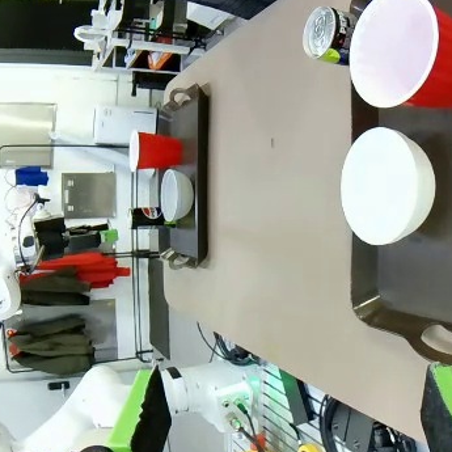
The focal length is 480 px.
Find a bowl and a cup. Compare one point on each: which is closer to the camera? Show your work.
Bowl: pixel (388, 186), depth ≈ 43.3 cm
Cup: pixel (421, 50), depth ≈ 32.5 cm
Depths: 32.5 < 43.3
Closer to the camera: cup
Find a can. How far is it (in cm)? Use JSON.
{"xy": [328, 33], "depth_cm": 47.1}
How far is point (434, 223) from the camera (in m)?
0.456
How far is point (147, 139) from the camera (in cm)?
101.5
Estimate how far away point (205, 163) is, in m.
0.948
